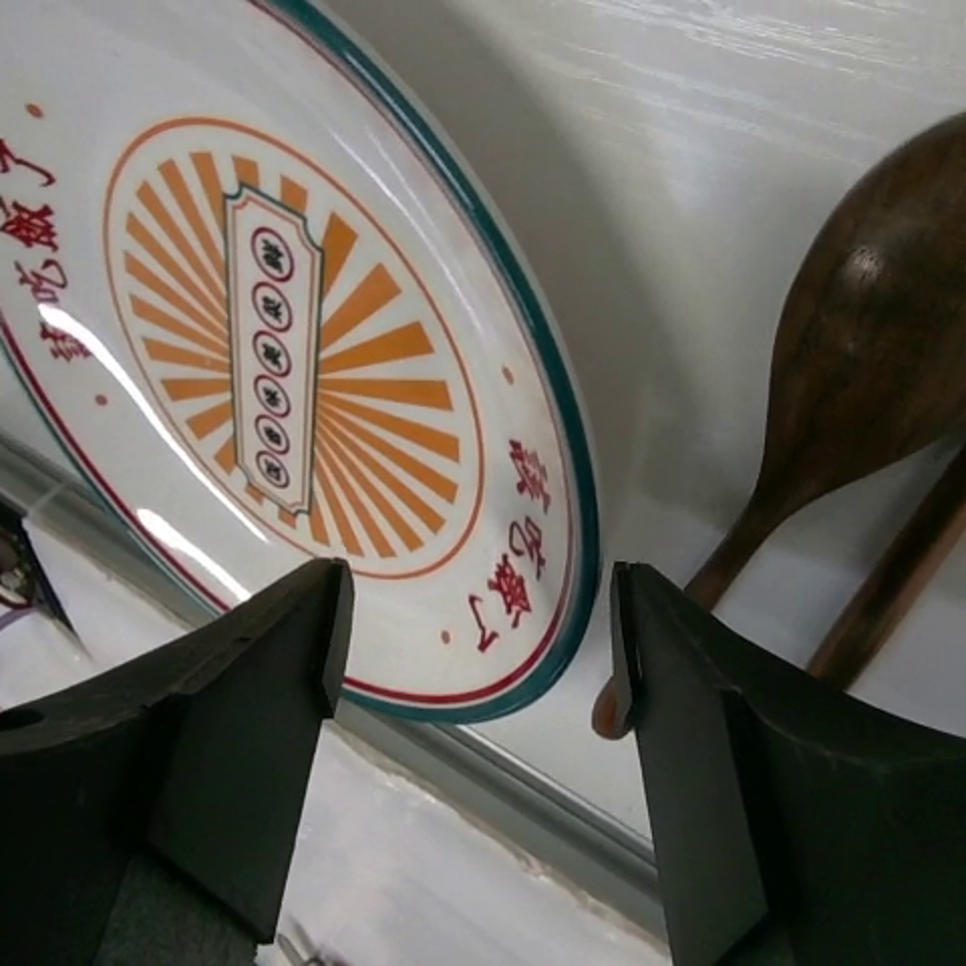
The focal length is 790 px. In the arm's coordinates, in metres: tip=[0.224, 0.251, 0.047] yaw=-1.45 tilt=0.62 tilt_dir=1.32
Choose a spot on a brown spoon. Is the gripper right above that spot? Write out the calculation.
Brown spoon: pixel (940, 276)
Where the gripper would land: (533, 522)
Error right in the image ≈ 0.057 m
Error up in the image ≈ 0.065 m
Image right, in the arm's axes = (cos(yaw), sin(yaw)) = (cos(-1.45), sin(-1.45)) = (0.121, -0.993)
Image up, in the arm's axes = (-sin(yaw), cos(yaw)) = (0.993, 0.121)
Move = error right × image right + error up × image up = 0.057 × (0.121, -0.993) + 0.065 × (0.993, 0.121) = (0.071, -0.049) m
New position = tip + move = (0.224, 0.251) + (0.071, -0.049) = (0.295, 0.202) m
Length of the move = √(0.071² + (-0.049)²) = 0.086 m
Lined up (within 0.02 m)? 0.086 ≥ 0.02, so no
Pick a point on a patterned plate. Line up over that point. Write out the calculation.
Patterned plate: pixel (260, 302)
Where the gripper would land: (533, 522)
Error right in the image ≈ -0.081 m
Error up in the image ≈ 0.025 m
Image right, in the arm's axes = (cos(yaw), sin(yaw)) = (cos(-1.45), sin(-1.45)) = (0.121, -0.993)
Image up, in the arm's axes = (-sin(yaw), cos(yaw)) = (0.993, 0.121)
Move = error right × image right + error up × image up = -0.081 × (0.121, -0.993) + 0.025 × (0.993, 0.121) = (0.015, 0.083) m
New position = tip + move = (0.224, 0.251) + (0.015, 0.083) = (0.239, 0.334) m
Length of the move = √(0.015² + 0.083²) = 0.084 m
Lined up before the move (within 0.02 m)? 0.084 ≥ 0.02, so no
